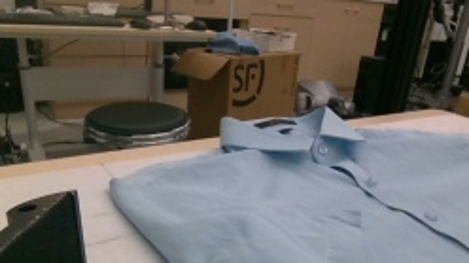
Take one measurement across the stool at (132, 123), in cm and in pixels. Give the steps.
Physical size ≈ 30.5 cm
Opposite edges: (84, 128), (188, 119)
Apparent size = √((188 − 84)² + (128 − 119)²) = 104 px
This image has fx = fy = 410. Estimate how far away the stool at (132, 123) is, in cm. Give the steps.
Depth = focal length × physical size ÷ apparent size = 410 × 30.5 ÷ 104 = 120.2 cm
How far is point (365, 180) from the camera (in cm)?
39.3
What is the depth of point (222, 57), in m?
1.774
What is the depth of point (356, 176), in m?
0.392
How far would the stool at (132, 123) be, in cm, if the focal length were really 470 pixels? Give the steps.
Depth = focal length × physical size ÷ apparent size = 470 × 30.5 ÷ 104 = 137.8 cm
